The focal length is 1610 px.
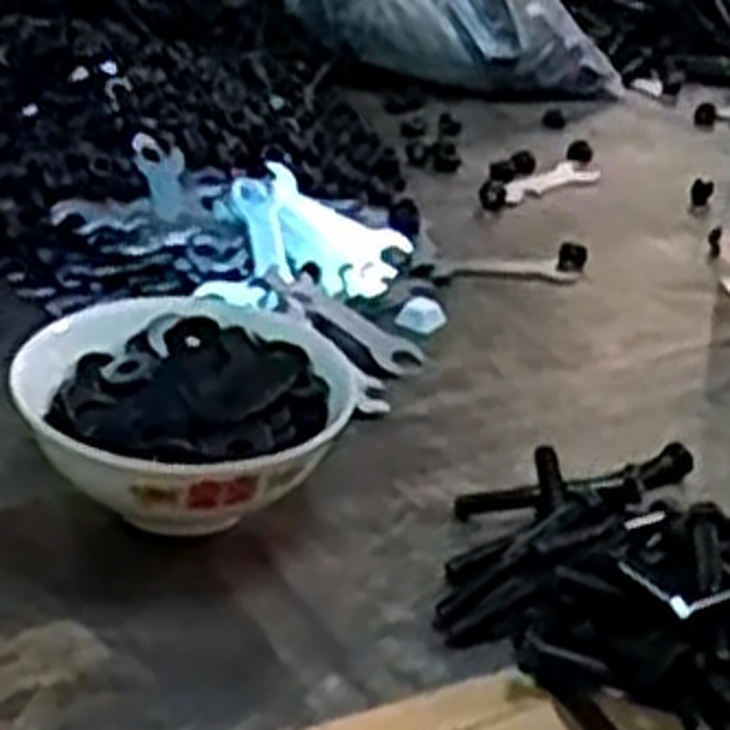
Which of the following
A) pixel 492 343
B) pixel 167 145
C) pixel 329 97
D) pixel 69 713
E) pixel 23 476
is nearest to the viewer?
pixel 69 713

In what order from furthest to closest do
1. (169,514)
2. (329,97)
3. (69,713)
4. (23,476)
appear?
1. (329,97)
2. (23,476)
3. (169,514)
4. (69,713)

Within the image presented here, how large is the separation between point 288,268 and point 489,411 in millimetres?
150

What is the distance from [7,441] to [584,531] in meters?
0.26

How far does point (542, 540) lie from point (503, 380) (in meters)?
0.18

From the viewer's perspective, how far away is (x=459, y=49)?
1203 millimetres

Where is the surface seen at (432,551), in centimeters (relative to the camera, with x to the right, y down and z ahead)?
(2.9, 7.9, 68.1)

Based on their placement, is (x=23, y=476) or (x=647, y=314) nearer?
(x=23, y=476)

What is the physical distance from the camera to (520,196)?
3.438 ft

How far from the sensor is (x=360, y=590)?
25.63 inches

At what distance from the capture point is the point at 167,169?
92.3 centimetres

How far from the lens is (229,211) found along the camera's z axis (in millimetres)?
898

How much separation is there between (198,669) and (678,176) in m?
0.61

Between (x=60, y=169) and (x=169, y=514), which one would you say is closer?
(x=169, y=514)

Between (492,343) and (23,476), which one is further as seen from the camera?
(492,343)

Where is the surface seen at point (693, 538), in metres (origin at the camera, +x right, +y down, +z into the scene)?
(0.128, 0.067, 0.626)

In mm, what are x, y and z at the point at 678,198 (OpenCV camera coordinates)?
(207, -110, 1064)

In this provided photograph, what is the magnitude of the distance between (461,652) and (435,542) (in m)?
0.07

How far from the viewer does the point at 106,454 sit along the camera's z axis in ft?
2.06

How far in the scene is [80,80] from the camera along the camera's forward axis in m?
1.03

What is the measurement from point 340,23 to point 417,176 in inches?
8.30

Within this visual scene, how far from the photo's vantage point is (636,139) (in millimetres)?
1159

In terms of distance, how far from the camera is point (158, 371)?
2.280 feet
